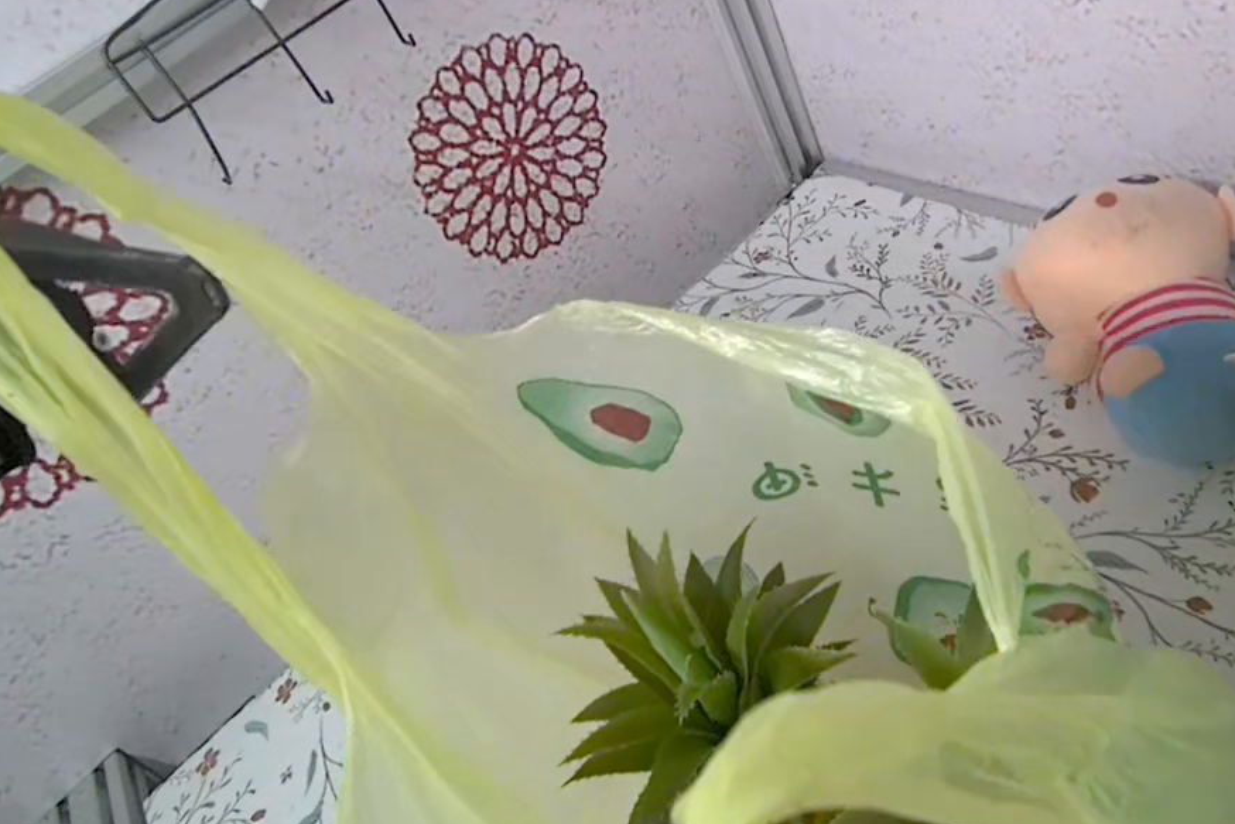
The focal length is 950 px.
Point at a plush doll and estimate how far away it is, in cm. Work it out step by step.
Pixel: (1119, 265)
Endpoints: (1112, 181), (1145, 455)
Size in pixels = sqrt((1145 - 1112)^2 + (455 - 181)^2) = 276 px
True size ≈ 14.7 cm
Depth = focal length * true size / size in pixels = 950 * 14.7 / 276 = 50.6 cm
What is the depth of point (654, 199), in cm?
86.3
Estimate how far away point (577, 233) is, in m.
0.827
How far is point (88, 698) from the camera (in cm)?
69.8
